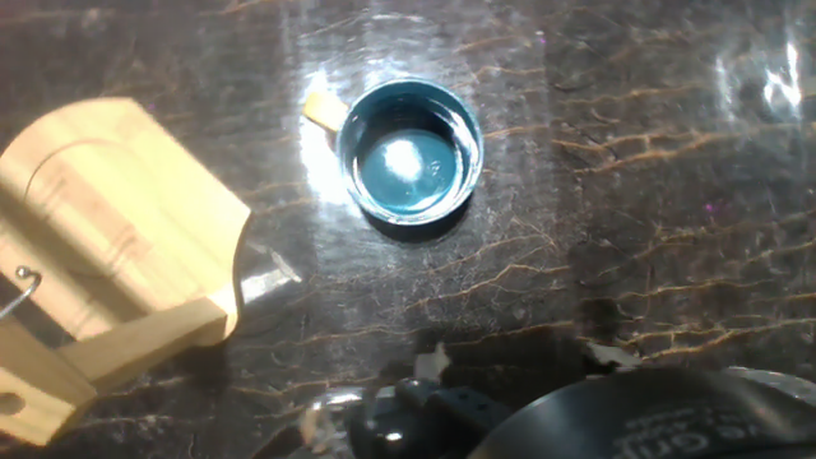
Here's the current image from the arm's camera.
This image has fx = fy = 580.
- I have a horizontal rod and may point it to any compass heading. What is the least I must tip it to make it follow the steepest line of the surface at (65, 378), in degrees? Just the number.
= 86
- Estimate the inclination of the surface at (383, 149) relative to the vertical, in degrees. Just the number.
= 90
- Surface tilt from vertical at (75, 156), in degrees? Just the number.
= 83
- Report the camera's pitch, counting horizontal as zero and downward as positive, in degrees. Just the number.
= 89
